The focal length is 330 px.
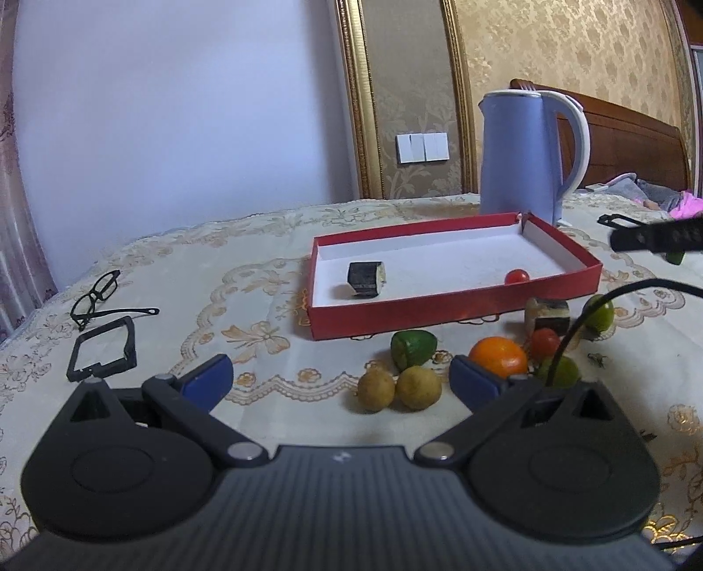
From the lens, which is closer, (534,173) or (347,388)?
(347,388)

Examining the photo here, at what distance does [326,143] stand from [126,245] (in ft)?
2.195

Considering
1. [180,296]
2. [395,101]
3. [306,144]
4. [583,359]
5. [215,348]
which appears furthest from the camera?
[306,144]

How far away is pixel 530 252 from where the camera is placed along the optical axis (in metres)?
0.390

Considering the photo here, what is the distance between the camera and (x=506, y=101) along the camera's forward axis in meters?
0.405

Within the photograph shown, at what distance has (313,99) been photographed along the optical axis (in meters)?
0.916

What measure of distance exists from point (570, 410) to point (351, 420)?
0.531 feet

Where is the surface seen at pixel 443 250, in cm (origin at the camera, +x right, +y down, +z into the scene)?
(13.6, -3.7, 42.5)

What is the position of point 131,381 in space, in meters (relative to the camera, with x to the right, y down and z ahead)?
(-0.200, 0.099, 0.253)

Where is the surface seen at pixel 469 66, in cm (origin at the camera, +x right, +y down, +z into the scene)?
(44.5, -73.8, 91.1)

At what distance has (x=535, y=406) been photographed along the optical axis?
7.6 centimetres

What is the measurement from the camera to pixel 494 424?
2.60 inches

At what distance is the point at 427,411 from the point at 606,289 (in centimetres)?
27.4

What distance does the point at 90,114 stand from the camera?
2.474ft

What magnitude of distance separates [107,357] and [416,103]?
1001 millimetres

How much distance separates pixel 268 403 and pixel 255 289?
0.197 m

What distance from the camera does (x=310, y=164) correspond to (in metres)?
0.997

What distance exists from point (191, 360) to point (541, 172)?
0.531 meters

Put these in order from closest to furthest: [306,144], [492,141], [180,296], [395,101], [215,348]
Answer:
[215,348]
[180,296]
[492,141]
[395,101]
[306,144]

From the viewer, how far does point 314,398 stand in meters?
0.226

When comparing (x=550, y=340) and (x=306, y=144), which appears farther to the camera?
(x=306, y=144)

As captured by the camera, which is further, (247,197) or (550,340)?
(247,197)

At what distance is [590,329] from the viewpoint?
9.38 inches
